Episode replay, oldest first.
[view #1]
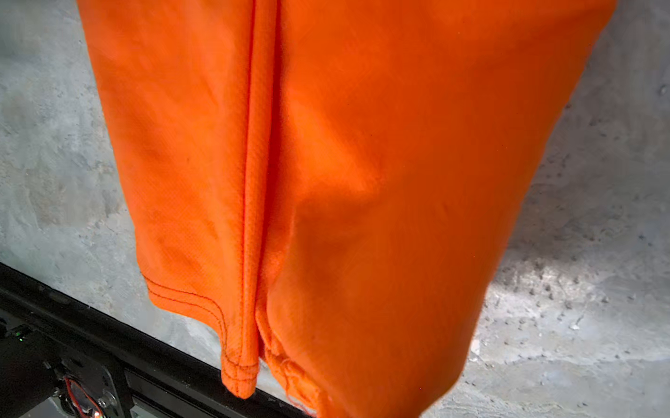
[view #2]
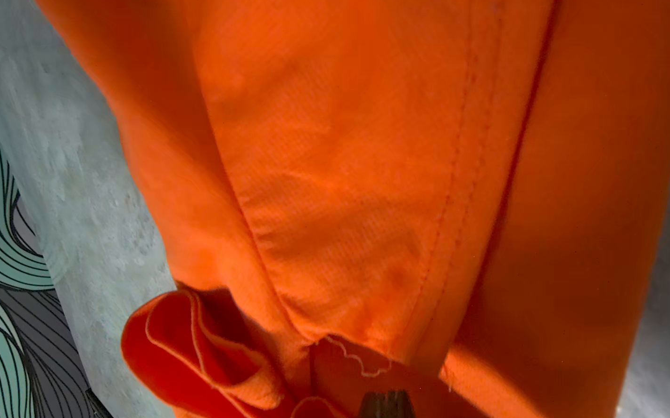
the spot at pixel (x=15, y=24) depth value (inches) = 11
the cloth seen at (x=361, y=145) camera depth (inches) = 3
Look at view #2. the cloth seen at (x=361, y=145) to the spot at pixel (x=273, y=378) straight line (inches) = 4
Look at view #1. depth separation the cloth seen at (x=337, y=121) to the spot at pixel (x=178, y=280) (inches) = 3
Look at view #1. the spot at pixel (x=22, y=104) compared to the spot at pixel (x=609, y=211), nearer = spot at pixel (x=609, y=211)
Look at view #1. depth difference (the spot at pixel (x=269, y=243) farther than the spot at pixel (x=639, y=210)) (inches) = 2
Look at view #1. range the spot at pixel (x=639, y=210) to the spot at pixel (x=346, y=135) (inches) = 4
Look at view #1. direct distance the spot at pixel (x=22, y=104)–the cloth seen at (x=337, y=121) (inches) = 9
